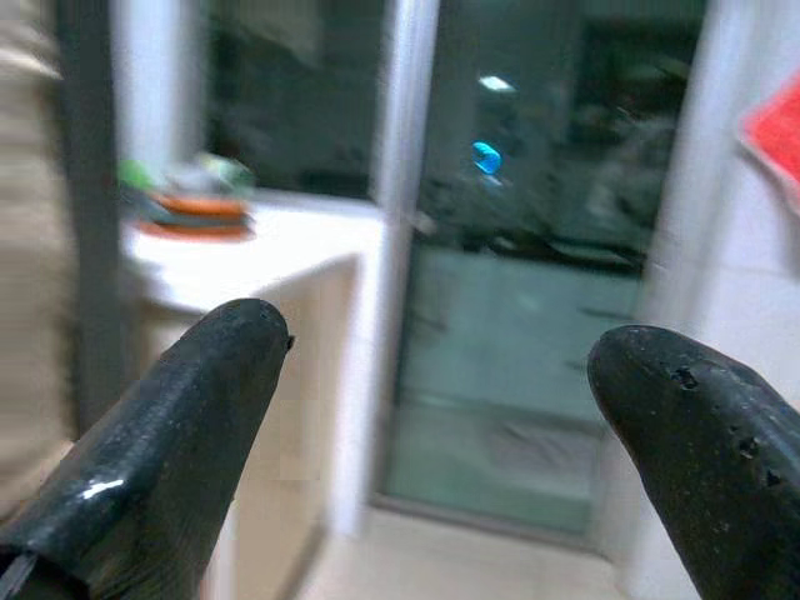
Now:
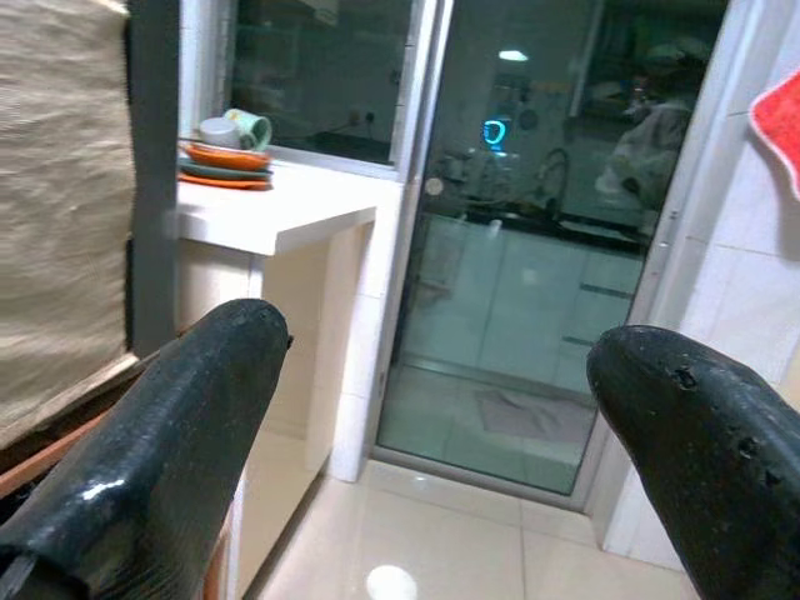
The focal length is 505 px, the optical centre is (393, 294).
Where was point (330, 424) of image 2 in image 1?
[328, 472]
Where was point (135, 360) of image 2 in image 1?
hidden
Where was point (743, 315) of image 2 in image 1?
[752, 337]
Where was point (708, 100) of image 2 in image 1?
[696, 118]
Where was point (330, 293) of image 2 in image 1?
[318, 338]
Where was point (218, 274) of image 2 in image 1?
hidden
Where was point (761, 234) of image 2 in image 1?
[764, 252]
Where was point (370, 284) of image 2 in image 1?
[362, 323]
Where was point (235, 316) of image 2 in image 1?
on the gripper
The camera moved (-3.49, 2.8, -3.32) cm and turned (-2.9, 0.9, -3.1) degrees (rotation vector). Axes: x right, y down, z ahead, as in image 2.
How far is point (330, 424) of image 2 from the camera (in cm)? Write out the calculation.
Match in image 1: (328, 472)
Lens distortion: small
Without the rotation = (328, 472) rotated by (2.9, -0.9, 3.1) degrees = (312, 440)
Parallax in x = 312 - 330 = -18 px
Pixels from centre = 312 - 393 = -81 px
Depth = (focal length * move right - pixels from centre * move ahead) / parallax = (505 * (-3.49) - (-81) * (-3.32)) / (-18) = (-1762.45 - 268.92) / (-18) = -2031.37 / (-18) = 112.9 cm
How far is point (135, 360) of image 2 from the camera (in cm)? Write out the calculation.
Match in image 1: hidden, so can't triangulate
Depth by eye ~ 50.8 cm
